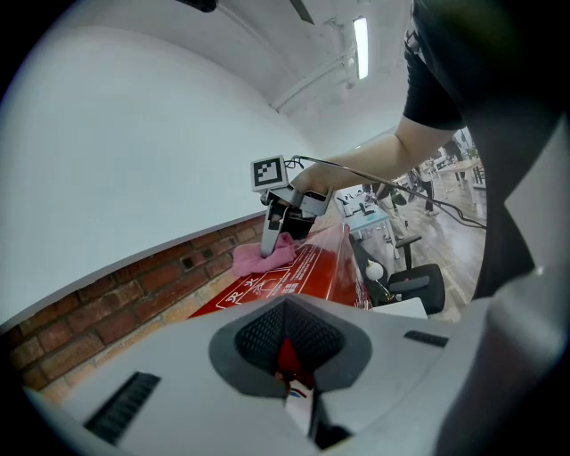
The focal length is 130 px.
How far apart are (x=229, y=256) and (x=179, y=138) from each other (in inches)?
17.92

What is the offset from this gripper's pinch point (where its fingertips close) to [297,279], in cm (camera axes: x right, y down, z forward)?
(1.2, 0.8, 4.9)

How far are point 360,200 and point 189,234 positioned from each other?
350.4 cm

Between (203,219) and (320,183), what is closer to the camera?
(320,183)

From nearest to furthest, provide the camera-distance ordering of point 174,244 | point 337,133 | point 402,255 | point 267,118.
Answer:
point 174,244
point 267,118
point 402,255
point 337,133

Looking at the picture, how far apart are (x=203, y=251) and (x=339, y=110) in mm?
3510

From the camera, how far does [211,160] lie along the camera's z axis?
0.405 meters

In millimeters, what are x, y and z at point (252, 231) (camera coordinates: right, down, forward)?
(-144, 8, 643)

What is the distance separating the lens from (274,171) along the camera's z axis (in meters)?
0.228

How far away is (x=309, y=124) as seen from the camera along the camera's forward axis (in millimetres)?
2473

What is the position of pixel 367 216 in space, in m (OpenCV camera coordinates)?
(1.577, -0.232, 2.233)

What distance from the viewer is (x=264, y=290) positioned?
6.30 inches

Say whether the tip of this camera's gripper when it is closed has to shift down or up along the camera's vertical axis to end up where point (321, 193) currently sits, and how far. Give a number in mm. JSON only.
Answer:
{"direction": "up", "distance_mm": 122}

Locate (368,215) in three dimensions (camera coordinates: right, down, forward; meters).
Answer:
(1.621, -0.270, 2.265)

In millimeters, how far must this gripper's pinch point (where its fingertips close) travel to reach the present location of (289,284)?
46

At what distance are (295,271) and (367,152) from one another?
0.913ft

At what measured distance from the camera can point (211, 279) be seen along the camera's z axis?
1.342ft

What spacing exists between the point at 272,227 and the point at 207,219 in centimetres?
20.4

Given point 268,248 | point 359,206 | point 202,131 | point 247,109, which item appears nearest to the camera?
point 268,248

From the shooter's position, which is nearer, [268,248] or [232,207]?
[268,248]

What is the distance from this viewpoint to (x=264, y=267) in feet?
0.773

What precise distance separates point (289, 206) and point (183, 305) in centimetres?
40.5

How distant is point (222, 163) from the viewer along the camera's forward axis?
44.3cm

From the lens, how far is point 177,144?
310mm

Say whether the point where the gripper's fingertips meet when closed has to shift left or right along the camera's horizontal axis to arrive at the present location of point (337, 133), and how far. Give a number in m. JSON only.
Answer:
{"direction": "right", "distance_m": 1.222}

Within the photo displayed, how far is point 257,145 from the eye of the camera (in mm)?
719

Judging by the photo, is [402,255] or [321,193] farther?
[402,255]
